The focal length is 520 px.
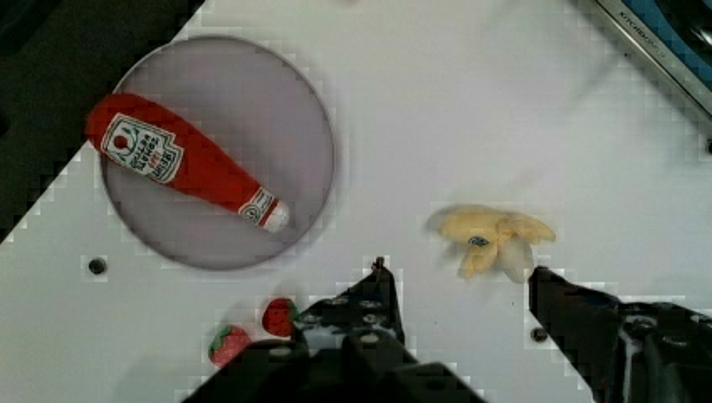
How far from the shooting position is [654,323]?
0.124 metres

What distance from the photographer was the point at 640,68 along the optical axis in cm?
55.3

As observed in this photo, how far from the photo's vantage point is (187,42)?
0.522 m

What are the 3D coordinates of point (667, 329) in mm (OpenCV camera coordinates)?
(70, 31, 120)

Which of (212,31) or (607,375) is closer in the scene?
(607,375)

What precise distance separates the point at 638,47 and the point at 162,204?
0.519m

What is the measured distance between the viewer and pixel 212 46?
0.524m

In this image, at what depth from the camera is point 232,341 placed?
0.534 meters

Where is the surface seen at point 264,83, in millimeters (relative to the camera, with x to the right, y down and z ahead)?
(-101, -115, 525)

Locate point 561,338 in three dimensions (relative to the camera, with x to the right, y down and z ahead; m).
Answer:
(0.061, 0.044, 0.160)

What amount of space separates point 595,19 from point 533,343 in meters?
0.352

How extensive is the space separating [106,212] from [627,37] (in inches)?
22.55

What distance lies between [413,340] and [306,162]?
22.1 centimetres

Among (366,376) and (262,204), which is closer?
(366,376)

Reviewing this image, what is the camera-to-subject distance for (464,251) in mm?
552

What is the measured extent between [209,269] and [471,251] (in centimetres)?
27.7

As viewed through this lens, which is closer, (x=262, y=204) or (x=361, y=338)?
(x=361, y=338)

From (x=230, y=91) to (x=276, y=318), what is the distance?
236 millimetres

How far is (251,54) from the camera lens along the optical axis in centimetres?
52.5

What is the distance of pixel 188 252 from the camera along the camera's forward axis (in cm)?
53.8

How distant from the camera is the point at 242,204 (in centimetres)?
49.4
